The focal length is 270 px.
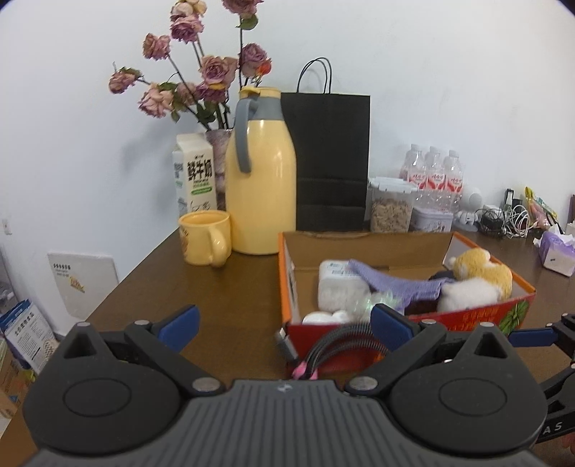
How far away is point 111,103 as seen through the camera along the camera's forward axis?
640 mm

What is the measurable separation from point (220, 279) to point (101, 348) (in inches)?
14.25

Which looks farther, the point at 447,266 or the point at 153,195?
the point at 153,195

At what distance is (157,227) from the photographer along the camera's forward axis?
783 mm

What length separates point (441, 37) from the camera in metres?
0.528

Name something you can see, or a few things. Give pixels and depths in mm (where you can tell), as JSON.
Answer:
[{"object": "yellow mug", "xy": [204, 236], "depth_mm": 444}, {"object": "purple cloth", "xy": [392, 284]}, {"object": "black paper bag", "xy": [330, 162], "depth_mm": 590}, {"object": "yellow jug", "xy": [261, 180], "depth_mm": 463}, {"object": "white pack", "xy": [338, 284], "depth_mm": 335}, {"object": "milk carton", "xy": [195, 176], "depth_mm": 543}]

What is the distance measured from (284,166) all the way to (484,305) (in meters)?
0.391

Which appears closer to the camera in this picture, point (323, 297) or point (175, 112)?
point (323, 297)

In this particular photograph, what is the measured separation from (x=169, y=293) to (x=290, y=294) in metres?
0.211

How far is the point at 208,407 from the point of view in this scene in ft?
0.162

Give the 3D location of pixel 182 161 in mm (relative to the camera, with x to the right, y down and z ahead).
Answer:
(-219, -165, 521)

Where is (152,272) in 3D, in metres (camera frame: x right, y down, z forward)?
(-0.237, 0.058, 0.437)

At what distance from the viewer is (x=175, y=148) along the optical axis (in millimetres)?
538

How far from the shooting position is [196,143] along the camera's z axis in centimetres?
53.7

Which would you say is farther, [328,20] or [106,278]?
[106,278]

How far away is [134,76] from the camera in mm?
457

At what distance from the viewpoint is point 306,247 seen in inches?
17.12

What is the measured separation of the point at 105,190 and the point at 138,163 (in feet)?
0.562
